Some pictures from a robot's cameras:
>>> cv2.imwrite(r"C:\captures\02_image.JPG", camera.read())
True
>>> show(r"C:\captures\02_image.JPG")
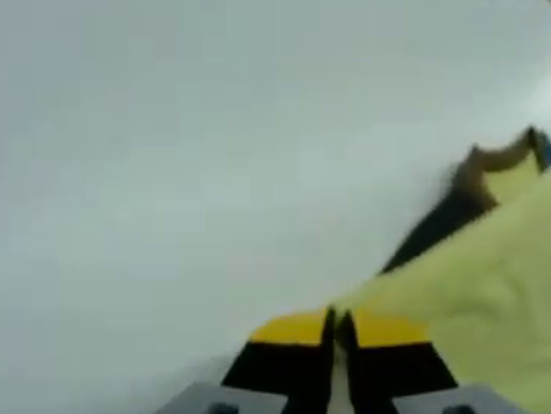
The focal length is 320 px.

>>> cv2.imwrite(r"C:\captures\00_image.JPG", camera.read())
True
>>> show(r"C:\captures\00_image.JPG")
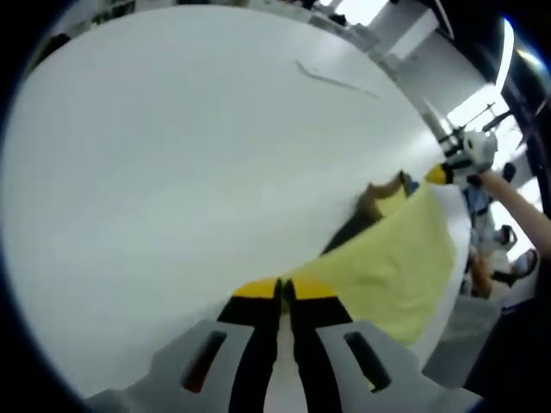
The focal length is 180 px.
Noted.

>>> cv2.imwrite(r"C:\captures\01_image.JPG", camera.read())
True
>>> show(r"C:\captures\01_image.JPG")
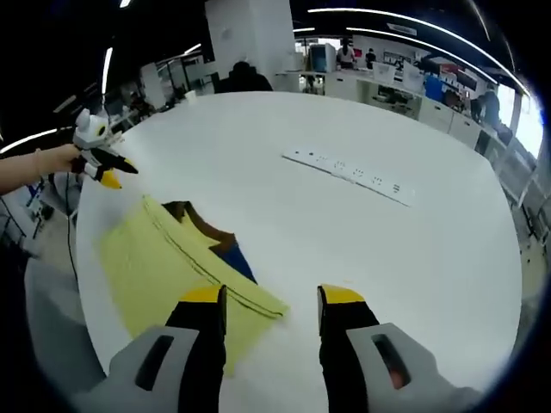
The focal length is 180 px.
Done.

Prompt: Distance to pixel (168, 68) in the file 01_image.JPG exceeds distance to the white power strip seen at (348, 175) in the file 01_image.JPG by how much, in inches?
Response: 136.6

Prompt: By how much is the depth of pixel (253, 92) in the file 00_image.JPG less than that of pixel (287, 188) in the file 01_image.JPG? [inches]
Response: 5.4

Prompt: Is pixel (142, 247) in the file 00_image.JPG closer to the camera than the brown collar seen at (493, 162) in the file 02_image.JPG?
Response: Yes

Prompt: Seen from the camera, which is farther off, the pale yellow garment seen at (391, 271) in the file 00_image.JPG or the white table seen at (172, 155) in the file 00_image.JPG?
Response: pale yellow garment

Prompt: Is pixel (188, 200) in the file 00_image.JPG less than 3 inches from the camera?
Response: No

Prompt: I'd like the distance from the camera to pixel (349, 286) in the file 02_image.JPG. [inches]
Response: 5.6

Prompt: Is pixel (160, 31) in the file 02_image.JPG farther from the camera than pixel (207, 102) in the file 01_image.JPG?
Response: No

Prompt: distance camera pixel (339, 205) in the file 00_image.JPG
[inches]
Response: 6.9

